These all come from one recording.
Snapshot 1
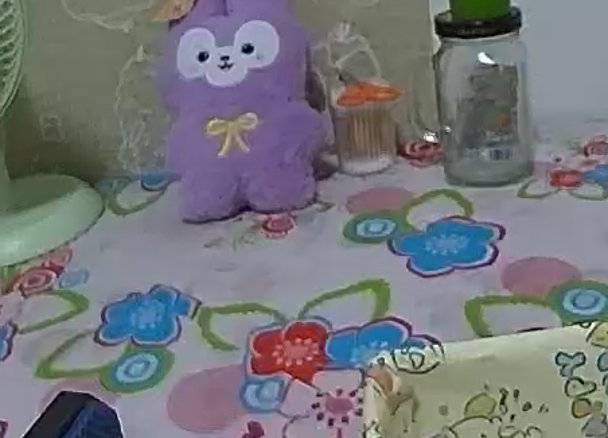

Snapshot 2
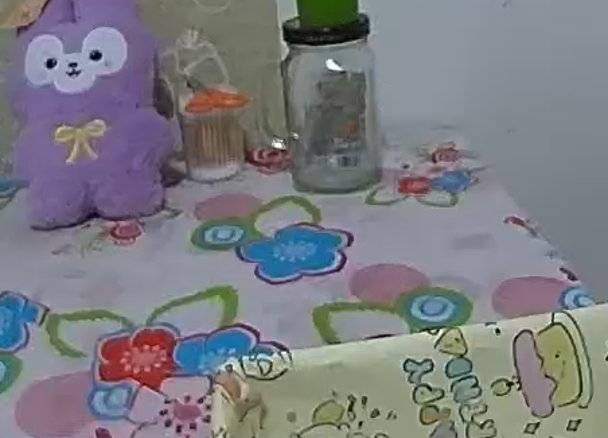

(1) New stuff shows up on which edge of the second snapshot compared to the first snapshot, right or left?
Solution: Right.
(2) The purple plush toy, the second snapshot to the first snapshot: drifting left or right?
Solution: Right.
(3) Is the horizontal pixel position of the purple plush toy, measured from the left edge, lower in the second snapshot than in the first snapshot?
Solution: Yes.
